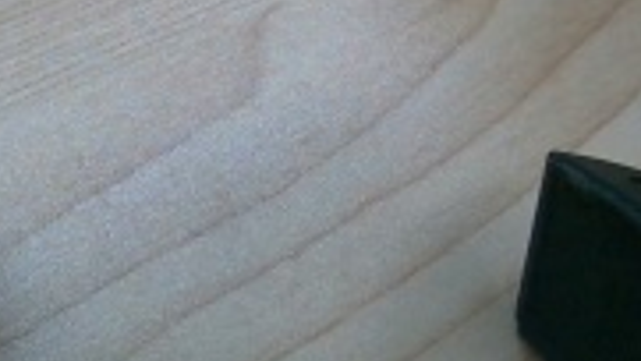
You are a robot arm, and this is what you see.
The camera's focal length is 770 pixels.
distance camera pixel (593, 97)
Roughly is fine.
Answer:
around 14 cm
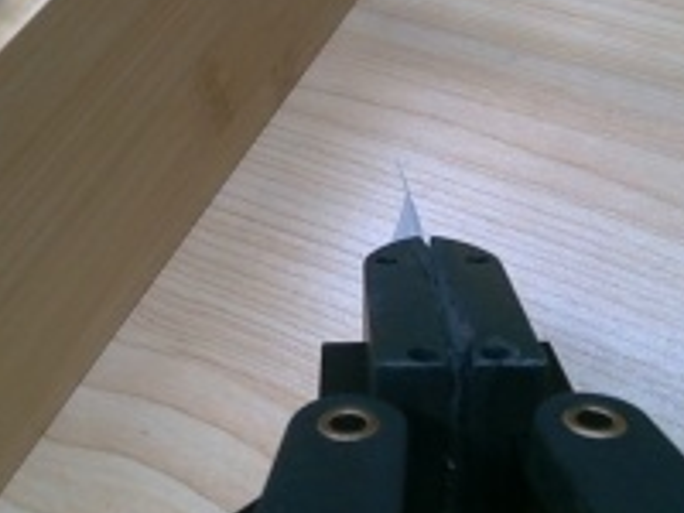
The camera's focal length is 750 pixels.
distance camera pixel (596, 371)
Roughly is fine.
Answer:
around 16 cm
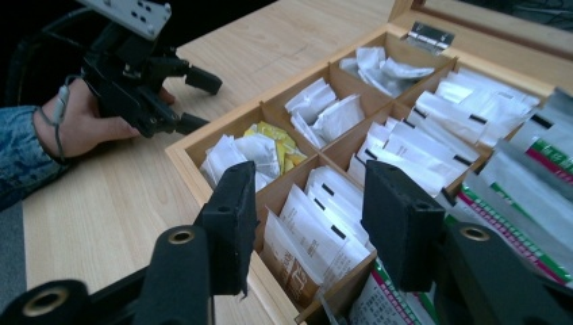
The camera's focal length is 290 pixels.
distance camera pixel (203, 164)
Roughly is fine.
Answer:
around 21 cm
